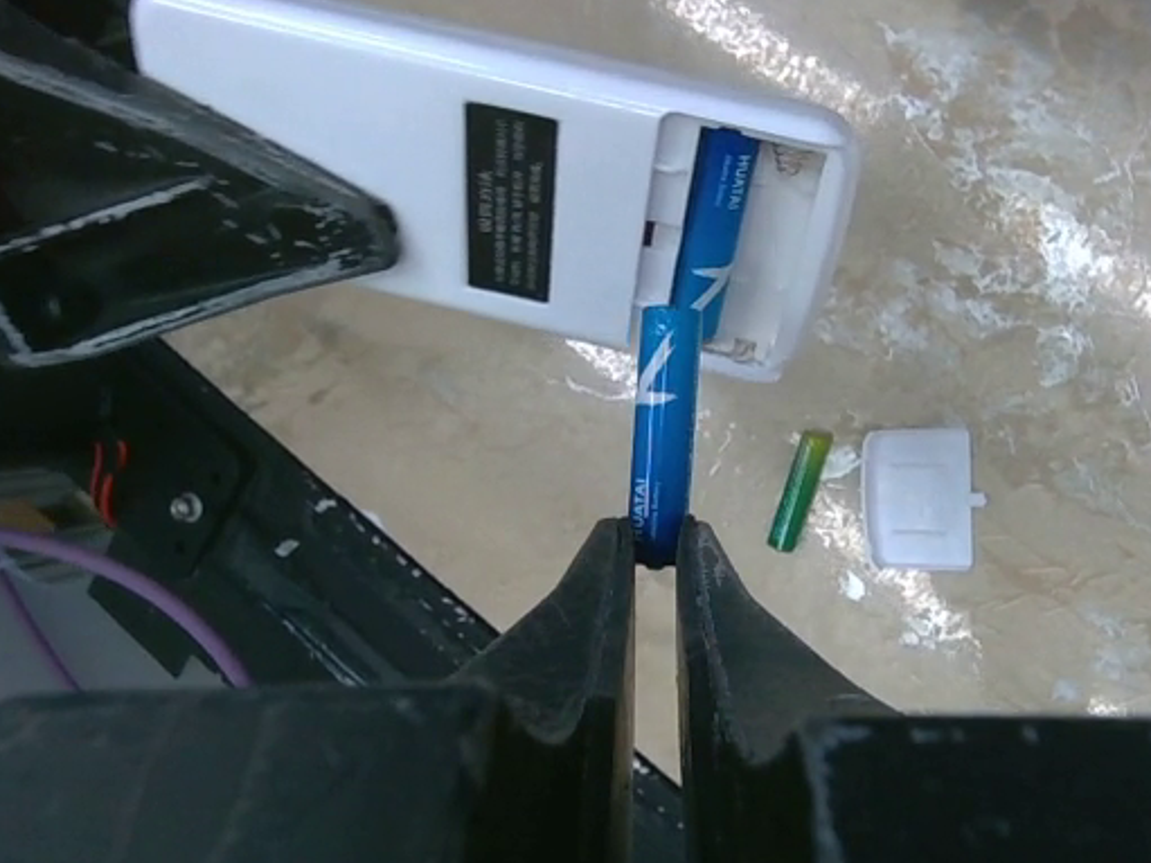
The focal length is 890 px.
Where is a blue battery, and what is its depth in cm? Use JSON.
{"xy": [665, 402], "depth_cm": 14.4}
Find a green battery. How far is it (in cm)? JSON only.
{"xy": [812, 454], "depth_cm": 30.8}
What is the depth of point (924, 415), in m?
0.30
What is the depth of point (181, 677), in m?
0.41
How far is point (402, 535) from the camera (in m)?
0.38
